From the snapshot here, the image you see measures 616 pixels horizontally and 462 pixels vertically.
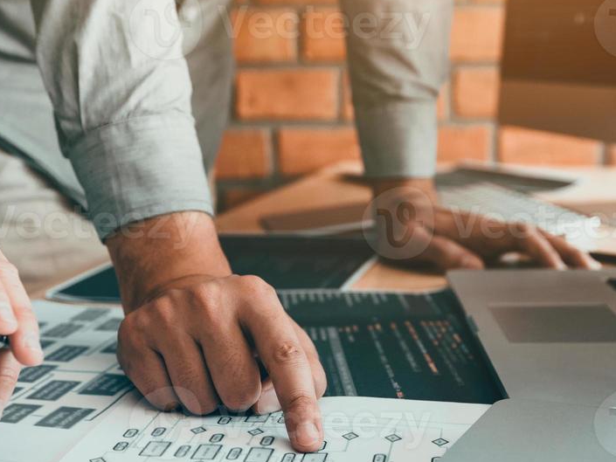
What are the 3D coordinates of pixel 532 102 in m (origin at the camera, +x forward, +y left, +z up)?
(1.48, -0.33, 0.19)

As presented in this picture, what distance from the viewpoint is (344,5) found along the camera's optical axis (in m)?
1.41

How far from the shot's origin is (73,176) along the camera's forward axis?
1.14 metres

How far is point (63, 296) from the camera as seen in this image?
871mm

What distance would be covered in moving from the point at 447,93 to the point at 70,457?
4.46 ft

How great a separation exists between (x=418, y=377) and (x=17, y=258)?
575mm

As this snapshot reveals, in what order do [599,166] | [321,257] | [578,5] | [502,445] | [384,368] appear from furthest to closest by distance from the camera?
[599,166], [578,5], [321,257], [384,368], [502,445]

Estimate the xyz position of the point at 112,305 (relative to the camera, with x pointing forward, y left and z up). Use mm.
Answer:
(844, 173, -66)

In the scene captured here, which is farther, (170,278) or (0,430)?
(170,278)

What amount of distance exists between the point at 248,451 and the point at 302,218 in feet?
2.49

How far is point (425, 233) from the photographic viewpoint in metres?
1.03

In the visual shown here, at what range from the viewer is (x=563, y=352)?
2.23 feet

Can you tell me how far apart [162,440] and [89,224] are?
0.63m

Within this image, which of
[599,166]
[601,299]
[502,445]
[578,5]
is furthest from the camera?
[599,166]

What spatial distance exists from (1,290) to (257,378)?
0.53 feet

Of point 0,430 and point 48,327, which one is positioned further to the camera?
point 48,327

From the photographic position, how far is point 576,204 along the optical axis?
134 cm

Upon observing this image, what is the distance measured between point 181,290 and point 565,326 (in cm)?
31

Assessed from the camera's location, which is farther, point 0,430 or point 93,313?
point 93,313

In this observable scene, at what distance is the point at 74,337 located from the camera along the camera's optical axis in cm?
75

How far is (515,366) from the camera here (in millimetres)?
645

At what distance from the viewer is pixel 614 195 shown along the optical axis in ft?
4.68

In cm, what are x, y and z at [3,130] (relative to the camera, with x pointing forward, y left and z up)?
(109, 35, 12)
